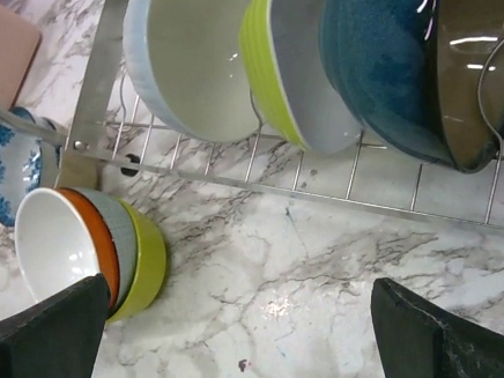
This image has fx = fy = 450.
Query: Tell me the sideways distance I'd have to cover to line up with the blue-and-white patterned bowl at (21,161). In cm, please. Use signs: + is right.
Result: -24.8
Query: Tell me the sideways distance I'd have to cover to line up with the cream bowl at (187,5). In cm, please. Positive means right.
Result: -3.2
Query: Tell me the sideways distance I'd have to cover to line up with the orange bowl at (95,224). In cm, please. Use signs: + is right.
Result: -10.9
